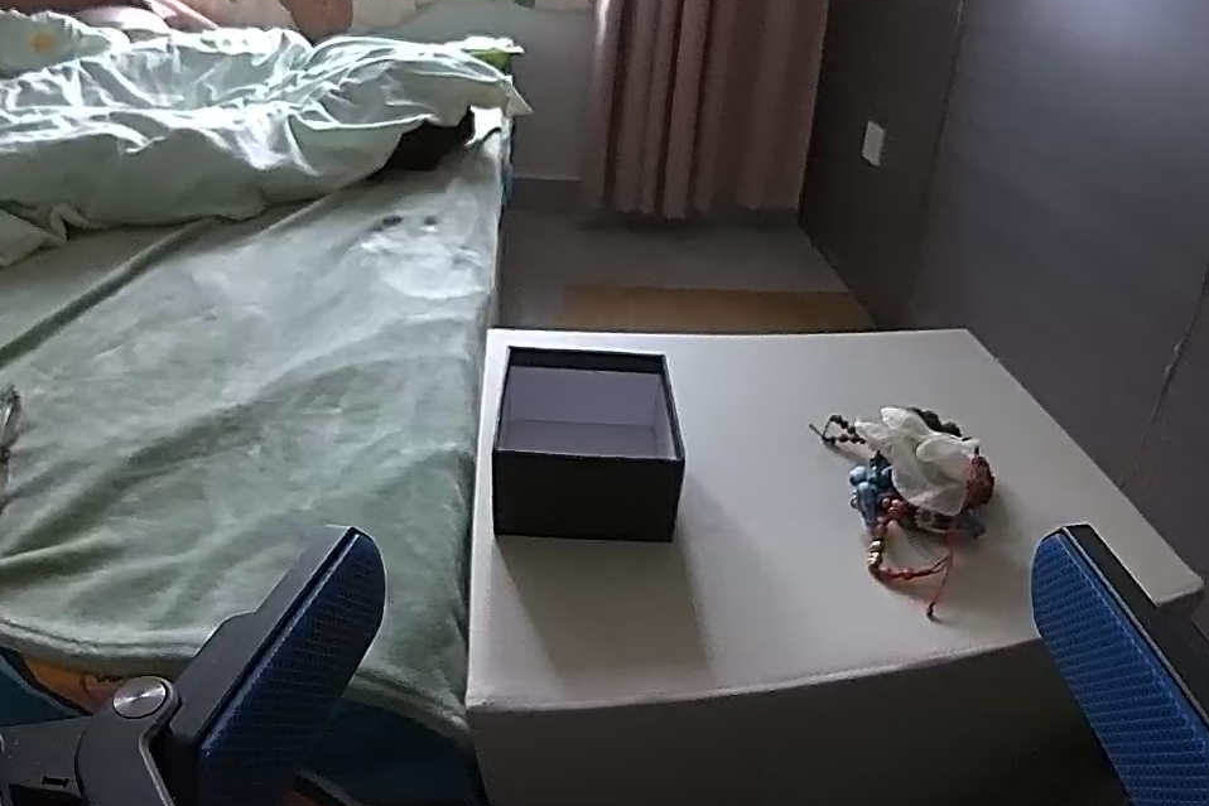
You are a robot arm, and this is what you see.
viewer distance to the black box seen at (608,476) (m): 0.403
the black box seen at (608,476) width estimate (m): 0.108
